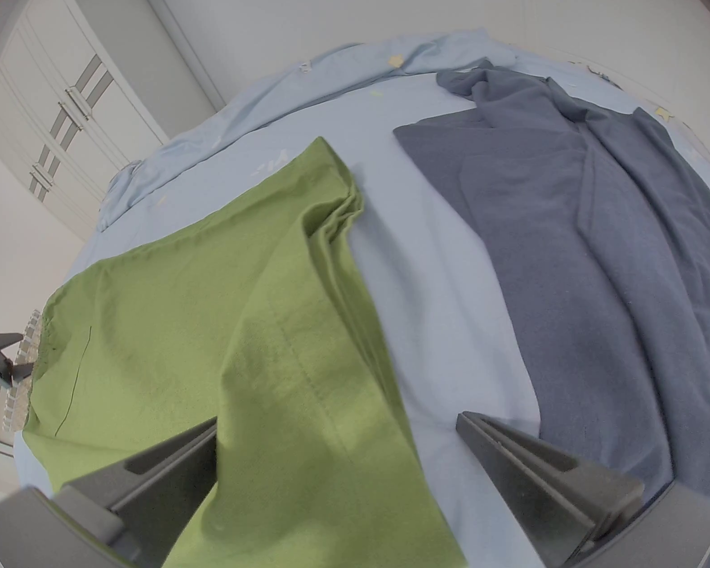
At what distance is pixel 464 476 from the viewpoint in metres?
0.061

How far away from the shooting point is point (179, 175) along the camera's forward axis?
1.416 feet

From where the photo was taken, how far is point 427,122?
204 mm

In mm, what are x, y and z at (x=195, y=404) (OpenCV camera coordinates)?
(-88, 64, 101)

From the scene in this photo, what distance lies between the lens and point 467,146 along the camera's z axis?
0.516 ft

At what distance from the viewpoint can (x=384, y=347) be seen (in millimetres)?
97

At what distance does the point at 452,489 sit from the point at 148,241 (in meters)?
0.414

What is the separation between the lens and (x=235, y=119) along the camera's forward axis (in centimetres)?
39.6

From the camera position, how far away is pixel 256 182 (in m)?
0.234

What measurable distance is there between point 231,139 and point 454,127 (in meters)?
0.427

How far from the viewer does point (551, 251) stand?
0.305 feet

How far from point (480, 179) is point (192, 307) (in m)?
0.207

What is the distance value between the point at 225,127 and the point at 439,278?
54.1 centimetres

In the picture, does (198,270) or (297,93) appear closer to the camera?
(198,270)

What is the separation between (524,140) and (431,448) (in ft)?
0.690

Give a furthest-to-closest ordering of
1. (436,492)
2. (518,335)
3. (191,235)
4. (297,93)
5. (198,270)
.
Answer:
(297,93)
(191,235)
(198,270)
(518,335)
(436,492)

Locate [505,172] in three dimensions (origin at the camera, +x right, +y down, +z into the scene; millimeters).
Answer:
(98, -74, 130)

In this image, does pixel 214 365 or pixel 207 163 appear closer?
pixel 214 365

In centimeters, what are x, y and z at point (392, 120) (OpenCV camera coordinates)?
(4.3, -18.6, 23.6)

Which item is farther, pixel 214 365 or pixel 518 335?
pixel 214 365

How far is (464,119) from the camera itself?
18.7cm

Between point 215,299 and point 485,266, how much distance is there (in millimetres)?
158

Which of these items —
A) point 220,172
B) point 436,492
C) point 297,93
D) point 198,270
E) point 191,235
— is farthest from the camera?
point 297,93
